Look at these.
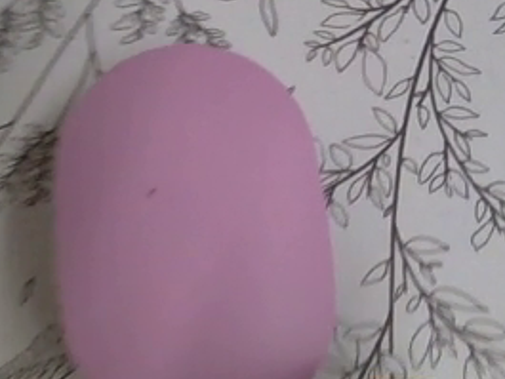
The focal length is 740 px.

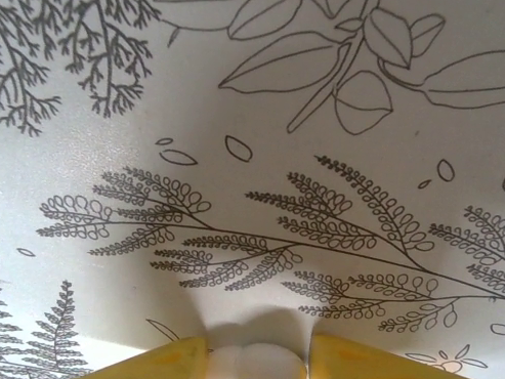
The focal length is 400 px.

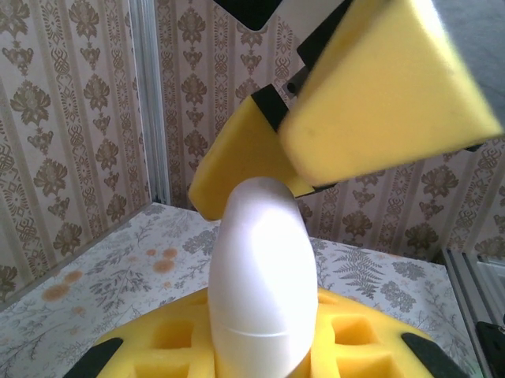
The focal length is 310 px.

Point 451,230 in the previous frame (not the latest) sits 0.073 m from the camera.
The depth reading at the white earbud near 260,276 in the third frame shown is 0.051 m.
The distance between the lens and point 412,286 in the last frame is 0.571 m.
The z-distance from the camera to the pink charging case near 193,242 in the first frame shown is 0.103 m.
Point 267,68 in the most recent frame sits 0.655 m from the camera.
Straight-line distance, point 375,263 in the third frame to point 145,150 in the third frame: 0.622 m.
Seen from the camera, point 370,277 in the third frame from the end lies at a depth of 0.132 m.
